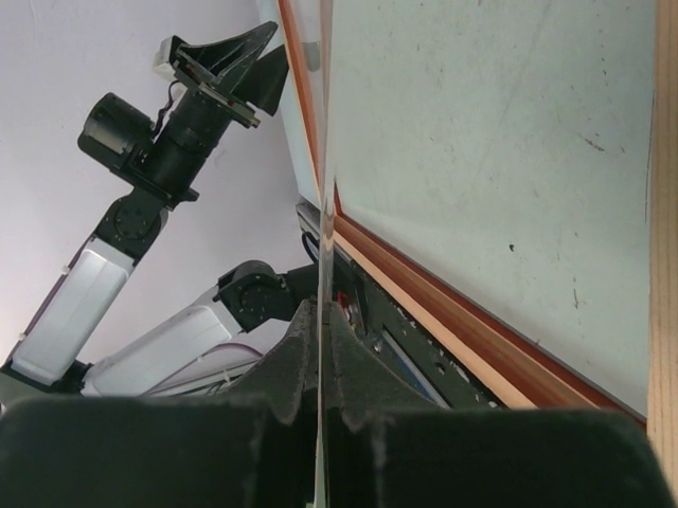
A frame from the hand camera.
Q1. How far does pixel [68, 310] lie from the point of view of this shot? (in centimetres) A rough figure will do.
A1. 50 centimetres

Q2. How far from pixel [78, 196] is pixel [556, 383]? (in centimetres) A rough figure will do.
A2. 80 centimetres

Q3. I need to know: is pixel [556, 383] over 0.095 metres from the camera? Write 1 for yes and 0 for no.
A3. 1

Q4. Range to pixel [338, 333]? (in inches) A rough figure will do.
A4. 4 inches

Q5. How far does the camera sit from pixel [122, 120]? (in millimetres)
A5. 466 millimetres

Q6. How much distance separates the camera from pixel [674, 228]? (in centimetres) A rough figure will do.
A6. 10 centimetres

